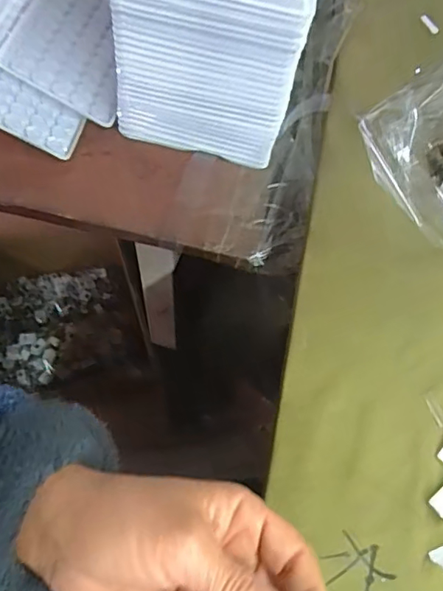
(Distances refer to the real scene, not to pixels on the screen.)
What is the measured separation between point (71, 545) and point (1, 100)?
0.364 meters

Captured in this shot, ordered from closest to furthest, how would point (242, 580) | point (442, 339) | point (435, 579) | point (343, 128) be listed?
1. point (242, 580)
2. point (435, 579)
3. point (442, 339)
4. point (343, 128)

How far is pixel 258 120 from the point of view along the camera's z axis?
0.440 metres

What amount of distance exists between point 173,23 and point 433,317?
0.881 ft

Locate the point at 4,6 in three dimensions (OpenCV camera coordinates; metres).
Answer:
(-0.172, -0.232, 0.499)

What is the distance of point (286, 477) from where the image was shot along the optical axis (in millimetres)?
318

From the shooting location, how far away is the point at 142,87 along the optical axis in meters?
0.438

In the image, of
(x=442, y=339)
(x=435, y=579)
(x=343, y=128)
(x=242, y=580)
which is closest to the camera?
(x=242, y=580)

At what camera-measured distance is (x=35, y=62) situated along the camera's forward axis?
18.71 inches

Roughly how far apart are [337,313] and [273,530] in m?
0.177

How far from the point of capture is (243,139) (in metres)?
0.457

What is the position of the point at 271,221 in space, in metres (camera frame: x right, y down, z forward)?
(0.045, -0.058, 0.453)

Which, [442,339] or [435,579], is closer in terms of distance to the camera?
[435,579]

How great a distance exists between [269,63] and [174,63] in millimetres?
71

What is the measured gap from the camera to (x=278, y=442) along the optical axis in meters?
0.328

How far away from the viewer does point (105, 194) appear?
0.458m

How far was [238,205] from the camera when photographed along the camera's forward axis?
0.458 m

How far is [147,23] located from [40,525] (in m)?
0.320

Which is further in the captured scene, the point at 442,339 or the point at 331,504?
the point at 442,339

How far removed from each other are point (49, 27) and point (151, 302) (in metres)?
0.312

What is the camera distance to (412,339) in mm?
370

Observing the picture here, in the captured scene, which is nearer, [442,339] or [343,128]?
[442,339]

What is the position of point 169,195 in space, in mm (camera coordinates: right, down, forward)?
(-38, -78, 462)
